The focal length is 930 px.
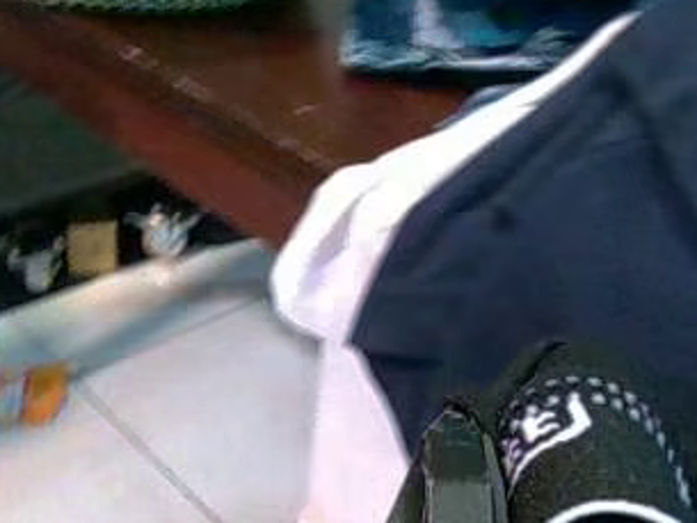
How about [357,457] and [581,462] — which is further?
[357,457]

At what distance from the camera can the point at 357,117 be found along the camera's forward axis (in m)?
0.383

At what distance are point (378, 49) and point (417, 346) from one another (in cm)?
19.6

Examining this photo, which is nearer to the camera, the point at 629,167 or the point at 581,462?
the point at 581,462

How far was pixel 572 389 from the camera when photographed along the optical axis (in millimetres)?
93

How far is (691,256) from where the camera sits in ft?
0.707

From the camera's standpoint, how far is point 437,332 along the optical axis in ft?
0.862

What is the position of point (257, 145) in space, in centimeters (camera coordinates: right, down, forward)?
(-3.6, -4.6, 37.4)

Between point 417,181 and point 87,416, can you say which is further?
point 87,416

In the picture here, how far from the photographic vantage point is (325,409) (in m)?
0.328

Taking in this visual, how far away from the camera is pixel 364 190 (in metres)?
0.303

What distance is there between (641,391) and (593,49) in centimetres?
26.4

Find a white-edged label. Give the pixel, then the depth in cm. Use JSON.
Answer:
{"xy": [588, 428], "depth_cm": 8.5}

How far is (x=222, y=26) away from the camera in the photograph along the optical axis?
0.462 m

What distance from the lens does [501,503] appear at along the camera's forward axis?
0.256 feet

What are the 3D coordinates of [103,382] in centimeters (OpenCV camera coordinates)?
(-30.8, 15.3, 118.2)

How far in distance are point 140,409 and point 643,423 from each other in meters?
1.108

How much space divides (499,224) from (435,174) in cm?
4.3
